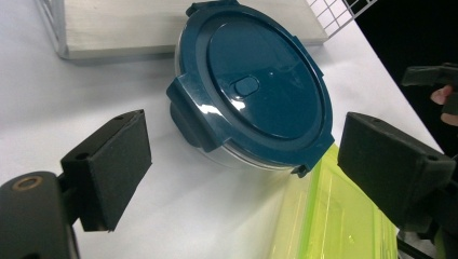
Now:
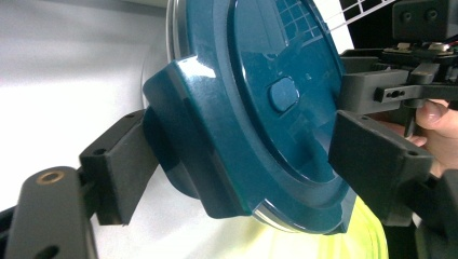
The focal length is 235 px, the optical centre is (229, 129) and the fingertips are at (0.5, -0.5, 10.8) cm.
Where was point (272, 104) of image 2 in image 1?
[237, 92]
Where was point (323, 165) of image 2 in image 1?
[287, 129]
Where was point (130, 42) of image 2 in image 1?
[165, 76]
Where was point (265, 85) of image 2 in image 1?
[231, 82]
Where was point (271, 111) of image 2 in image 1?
[236, 96]
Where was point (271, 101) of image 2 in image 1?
[236, 90]
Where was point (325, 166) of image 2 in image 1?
[289, 129]
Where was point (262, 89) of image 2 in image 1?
[228, 84]
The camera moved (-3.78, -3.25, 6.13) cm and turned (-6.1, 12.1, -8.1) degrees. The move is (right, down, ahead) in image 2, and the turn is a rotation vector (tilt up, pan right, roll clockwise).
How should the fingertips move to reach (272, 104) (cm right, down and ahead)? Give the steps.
Match in image 1: (237, 92)
Lens distortion: small
Corrected for the turn = (237, 92) rotated by (6.1, -12.1, 8.1) degrees = (194, 63)
Shift in x = 194 - 272 = -78 px
Pixels from centre = 194 - 229 = -35 px
Depth = (focal length * move right - pixels from centre * move ahead) / shift = (235 * (-3.78) - (-35) * 6.13) / (-78) = (-888.3 - (-214.55)) / (-78) = -673.75 / (-78) = 8.6 cm
Right of the camera = (x - centre x) * depth / focal length = (272 - 229) * 8.6 / 235 = 1.6 cm
Down from the camera = (y - centre y) * depth / focal length = (104 - 129) * 8.6 / 235 = -0.9 cm
From the fingertips = (right, down, depth) - fingertips = (1.6, -0.9, 8.6) - (0.5, -0.5, 10.8) = (1.1, -0.4, -2.2) cm
Between the fingers? maybe
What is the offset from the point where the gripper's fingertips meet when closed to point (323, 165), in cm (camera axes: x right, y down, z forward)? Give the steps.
Match in image 1: (287, 129)
Lens distortion: small
Corrected for the turn = (287, 129) rotated by (6.1, -12.1, 8.1) degrees = (238, 109)
Shift in x = 238 - 323 = -85 px
Pixels from centre = 238 - 229 = 9 px
Depth = (focal length * move right - pixels from centre * move ahead) / shift = (235 * (-3.78) - 9 * 6.13) / (-85) = (-888.3 - 55.17) / (-85) = -943.47 / (-85) = 11.1 cm
Right of the camera = (x - centre x) * depth / focal length = (323 - 229) * 11.1 / 235 = 4.4 cm
Down from the camera = (y - centre y) * depth / focal length = (165 - 129) * 11.1 / 235 = 1.7 cm
From the fingertips = (right, down, depth) - fingertips = (4.4, 1.7, 11.1) - (0.5, -0.5, 10.8) = (3.9, 2.2, 0.3) cm
Between the fingers? no
